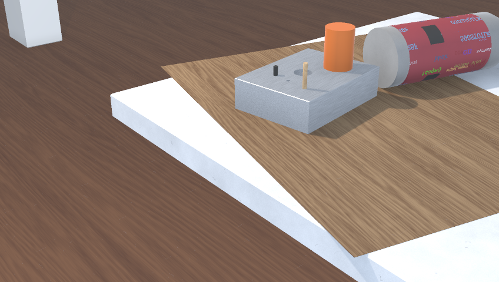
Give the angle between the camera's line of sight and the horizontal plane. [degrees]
27 degrees
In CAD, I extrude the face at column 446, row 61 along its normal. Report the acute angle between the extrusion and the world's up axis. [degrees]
84 degrees
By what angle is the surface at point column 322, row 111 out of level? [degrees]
90 degrees
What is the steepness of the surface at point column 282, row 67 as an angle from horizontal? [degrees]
0 degrees
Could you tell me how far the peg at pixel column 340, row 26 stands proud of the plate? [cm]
4.5 centimeters
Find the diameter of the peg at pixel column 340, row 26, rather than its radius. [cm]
3.2 centimeters
